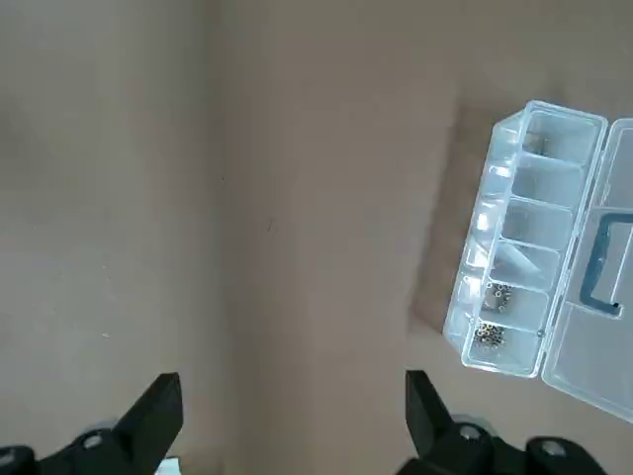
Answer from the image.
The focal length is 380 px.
### Quick check: how far is the spot at (305, 304) from the spot at (391, 263) in millimeters?
about 148 millimeters

### What's the depth of the spot at (150, 117) in this frame in millimeters?
about 561 millimeters

### How far apart, point to point, are the box located at (534, 247) and the spot at (29, 409) in millimeters?
about 792 millimeters

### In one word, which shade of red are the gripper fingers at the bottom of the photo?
Black

### For my depth test, please say which of the box located at (534, 247) and the spot at (391, 263) is the farther object.
the spot at (391, 263)

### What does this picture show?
A clear plastic compartment box with its lid open and small metallic pieces in some sections sits on a plain surface, with two black gripper fingers at the bottom edge.

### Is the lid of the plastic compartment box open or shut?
It is open

